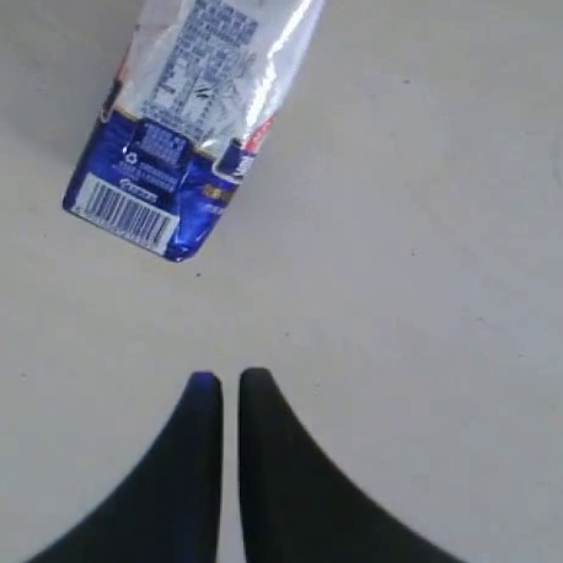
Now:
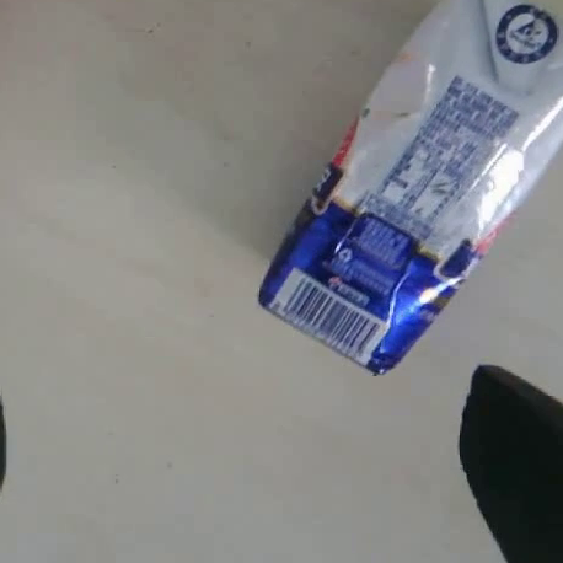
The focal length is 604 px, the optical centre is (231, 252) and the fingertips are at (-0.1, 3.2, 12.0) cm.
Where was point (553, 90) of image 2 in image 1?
[284, 1]
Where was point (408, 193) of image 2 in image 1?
[177, 98]
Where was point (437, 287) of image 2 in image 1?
[217, 182]
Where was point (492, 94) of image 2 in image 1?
[232, 5]
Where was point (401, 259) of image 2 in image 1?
[182, 159]
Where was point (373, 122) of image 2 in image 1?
[143, 35]
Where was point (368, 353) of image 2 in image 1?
[163, 244]
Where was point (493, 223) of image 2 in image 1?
[256, 123]
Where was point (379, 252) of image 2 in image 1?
[161, 154]
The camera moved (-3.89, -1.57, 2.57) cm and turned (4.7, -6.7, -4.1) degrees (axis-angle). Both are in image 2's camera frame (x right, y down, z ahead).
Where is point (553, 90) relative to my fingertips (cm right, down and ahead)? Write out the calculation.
Same point in image 1: (284, 1)
Lens distortion: small
Without the rotation = (284, 1) rotated by (-4.7, 6.7, 4.1) degrees = (370, 60)
Shift in x = 370 - 553 = -183 px
Pixels from centre = 370 - 231 = 139 px
Depth = (focal length * move right - pixels from centre * move ahead) / shift = (604 * (-3.89) - 139 * 2.57) / (-183) = (-2349.56 - 357.23) / (-183) = -2706.79 / (-183) = 14.8 cm
Right of the camera = (x - centre x) * depth / focal length = (553 - 231) * 14.8 / 604 = 7.9 cm
Down from the camera = (y - centre y) * depth / focal length = (90 - 252) * 14.8 / 604 = -4.0 cm
Offset = (right, down, depth) - fingertips = (7.9, -4.0, 14.8) - (-0.1, 3.2, 12.0) = (8.0, -7.2, 2.8) cm
Between the fingers? no
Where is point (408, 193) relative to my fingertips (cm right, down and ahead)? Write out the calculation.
Same point in image 1: (177, 98)
Lens distortion: small
Without the rotation = (177, 98) rotated by (-4.7, 6.7, 4.1) degrees = (257, 149)
Shift in x = 257 - 408 = -151 px
Pixels from centre = 257 - 231 = 26 px
Depth = (focal length * move right - pixels from centre * move ahead) / shift = (604 * (-3.89) - 26 * 2.57) / (-151) = (-2349.56 - 66.82) / (-151) = -2416.38 / (-151) = 16.0 cm
Right of the camera = (x - centre x) * depth / focal length = (408 - 231) * 16.0 / 604 = 4.7 cm
Down from the camera = (y - centre y) * depth / focal length = (193 - 252) * 16.0 / 604 = -1.6 cm
Offset = (right, down, depth) - fingertips = (4.7, -1.6, 16.0) - (-0.1, 3.2, 12.0) = (4.8, -4.8, 4.0) cm
Between the fingers? no
